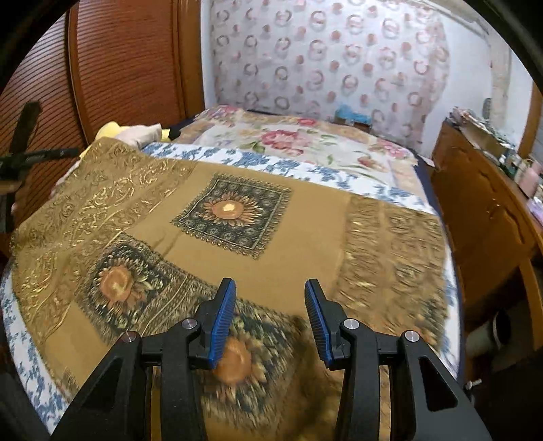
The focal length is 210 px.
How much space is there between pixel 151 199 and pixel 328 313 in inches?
10.45

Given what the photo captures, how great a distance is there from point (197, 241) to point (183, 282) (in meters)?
0.05

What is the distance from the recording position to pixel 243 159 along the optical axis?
1.119 feet

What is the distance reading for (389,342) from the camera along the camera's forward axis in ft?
0.22

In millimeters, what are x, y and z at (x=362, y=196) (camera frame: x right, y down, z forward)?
(126, -50, 274)

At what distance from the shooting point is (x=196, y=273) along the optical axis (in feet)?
0.61

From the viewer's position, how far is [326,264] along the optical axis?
0.20m

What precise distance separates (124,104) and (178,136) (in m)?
0.36

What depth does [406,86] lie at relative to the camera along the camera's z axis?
122.4 centimetres

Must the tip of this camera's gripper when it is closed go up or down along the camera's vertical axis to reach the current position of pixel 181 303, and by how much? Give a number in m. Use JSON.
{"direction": "down", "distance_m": 0.023}

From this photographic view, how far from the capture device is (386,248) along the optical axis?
0.20 meters

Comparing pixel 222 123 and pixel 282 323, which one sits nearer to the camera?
pixel 282 323

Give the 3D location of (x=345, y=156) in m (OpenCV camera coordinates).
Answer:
(0.357, -0.366, 0.939)

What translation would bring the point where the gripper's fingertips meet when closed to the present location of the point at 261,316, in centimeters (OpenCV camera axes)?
(-0.9, 3.1, 3.3)

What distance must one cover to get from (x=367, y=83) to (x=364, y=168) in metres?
1.19

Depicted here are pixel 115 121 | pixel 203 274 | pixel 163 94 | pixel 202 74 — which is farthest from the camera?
pixel 202 74

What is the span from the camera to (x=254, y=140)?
1.00 metres

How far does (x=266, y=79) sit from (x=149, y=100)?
4.019ft

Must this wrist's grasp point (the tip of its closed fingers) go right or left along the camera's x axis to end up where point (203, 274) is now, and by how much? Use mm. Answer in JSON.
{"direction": "left", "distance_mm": 63}

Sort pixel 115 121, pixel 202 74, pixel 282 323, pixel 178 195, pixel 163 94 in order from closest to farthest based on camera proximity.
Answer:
pixel 282 323
pixel 178 195
pixel 115 121
pixel 163 94
pixel 202 74

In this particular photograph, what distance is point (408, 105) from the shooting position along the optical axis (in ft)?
4.38

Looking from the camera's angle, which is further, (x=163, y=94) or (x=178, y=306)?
(x=163, y=94)

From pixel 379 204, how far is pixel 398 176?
79.6cm

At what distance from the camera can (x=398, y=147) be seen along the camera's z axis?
110.4 centimetres

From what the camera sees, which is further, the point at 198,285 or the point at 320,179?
the point at 320,179

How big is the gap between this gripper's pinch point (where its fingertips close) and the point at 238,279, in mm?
66

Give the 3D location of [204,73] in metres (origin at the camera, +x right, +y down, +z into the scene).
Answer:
(-0.681, -1.625, 1.662)
